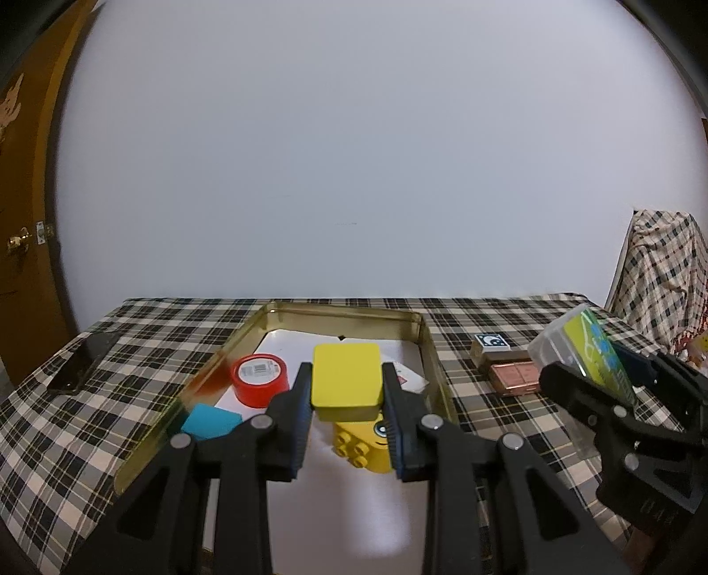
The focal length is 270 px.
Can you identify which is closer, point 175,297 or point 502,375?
point 502,375

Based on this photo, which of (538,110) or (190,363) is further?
(538,110)

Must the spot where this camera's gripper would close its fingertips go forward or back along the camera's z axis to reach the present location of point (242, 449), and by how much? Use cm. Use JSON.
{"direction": "back", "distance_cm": 6.6}

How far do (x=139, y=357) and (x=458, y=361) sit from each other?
426 mm

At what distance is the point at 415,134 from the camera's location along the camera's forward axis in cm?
39.9

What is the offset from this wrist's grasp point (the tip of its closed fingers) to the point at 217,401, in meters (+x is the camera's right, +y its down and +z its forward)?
(-0.121, 0.058, 0.092)

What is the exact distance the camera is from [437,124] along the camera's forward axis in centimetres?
39.1

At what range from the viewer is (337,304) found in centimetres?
49.0

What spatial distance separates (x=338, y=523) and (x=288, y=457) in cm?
11.6

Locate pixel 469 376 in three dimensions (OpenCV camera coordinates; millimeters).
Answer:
(142, 85, 284)

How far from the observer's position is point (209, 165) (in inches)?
15.98

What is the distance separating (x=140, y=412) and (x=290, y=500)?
17.8 centimetres

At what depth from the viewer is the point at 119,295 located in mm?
492

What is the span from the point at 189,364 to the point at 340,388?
0.873ft

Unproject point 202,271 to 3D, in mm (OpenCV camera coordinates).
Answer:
(-286, -62, 483)

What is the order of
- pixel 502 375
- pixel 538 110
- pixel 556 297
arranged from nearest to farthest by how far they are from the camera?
pixel 502 375
pixel 538 110
pixel 556 297

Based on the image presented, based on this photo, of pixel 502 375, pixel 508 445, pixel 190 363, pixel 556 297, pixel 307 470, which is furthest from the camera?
pixel 556 297

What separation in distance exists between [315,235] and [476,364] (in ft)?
1.100

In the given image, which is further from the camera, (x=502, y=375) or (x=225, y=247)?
(x=225, y=247)

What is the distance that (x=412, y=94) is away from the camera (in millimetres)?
367

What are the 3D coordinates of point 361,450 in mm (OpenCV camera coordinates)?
(10, 101, 166)

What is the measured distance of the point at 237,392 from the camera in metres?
0.227

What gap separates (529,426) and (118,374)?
468mm

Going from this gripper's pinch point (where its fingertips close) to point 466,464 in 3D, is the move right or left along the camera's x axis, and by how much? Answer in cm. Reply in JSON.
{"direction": "right", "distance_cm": 3.3}

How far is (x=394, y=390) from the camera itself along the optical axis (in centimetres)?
10.2

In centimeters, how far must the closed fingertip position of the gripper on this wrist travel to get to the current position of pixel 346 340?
21.3

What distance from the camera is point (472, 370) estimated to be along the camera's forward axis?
294mm
